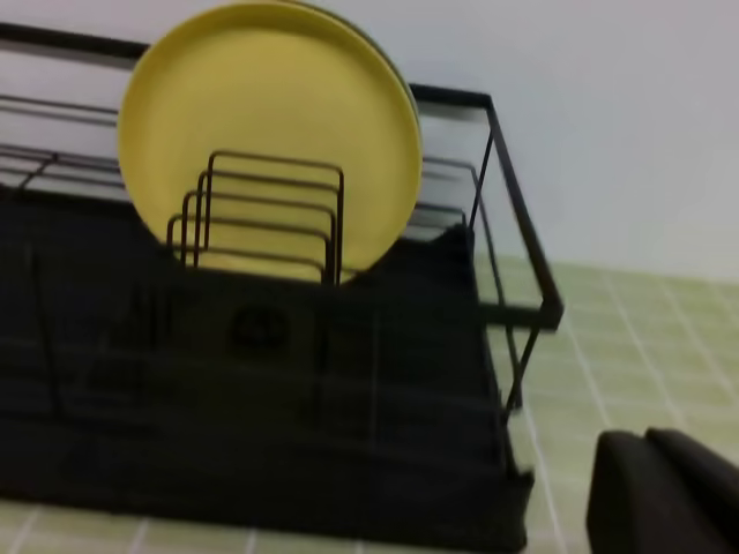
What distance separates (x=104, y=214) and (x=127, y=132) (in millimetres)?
110

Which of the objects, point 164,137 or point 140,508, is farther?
point 164,137

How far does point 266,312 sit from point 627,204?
0.31 meters

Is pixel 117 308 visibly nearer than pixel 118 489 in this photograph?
No

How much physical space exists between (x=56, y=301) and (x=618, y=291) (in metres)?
0.42

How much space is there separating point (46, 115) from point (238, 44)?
8.20 inches

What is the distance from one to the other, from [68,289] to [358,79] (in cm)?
22.3

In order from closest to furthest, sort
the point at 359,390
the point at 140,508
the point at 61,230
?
the point at 140,508 < the point at 359,390 < the point at 61,230

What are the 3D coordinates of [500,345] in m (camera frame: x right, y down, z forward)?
(0.097, 0.032, 0.474)

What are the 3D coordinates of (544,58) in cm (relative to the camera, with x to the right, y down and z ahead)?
(13.3, -17.0, 50.3)

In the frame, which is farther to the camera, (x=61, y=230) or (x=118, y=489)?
(x=61, y=230)

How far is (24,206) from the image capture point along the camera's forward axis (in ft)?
1.71

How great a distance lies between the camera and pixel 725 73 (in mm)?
508

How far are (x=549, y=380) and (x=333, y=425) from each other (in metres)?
0.16

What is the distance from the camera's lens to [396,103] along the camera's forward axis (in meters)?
0.43

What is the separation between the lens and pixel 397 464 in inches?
13.96

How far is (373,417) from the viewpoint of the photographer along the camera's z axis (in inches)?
15.08

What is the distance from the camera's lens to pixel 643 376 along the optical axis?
47.1cm

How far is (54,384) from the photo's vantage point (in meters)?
0.31

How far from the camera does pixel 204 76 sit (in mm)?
432

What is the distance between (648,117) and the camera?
20.75 inches

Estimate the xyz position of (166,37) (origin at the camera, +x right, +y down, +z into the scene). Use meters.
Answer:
(-0.110, -0.150, 0.408)

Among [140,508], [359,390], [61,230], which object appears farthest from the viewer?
[61,230]
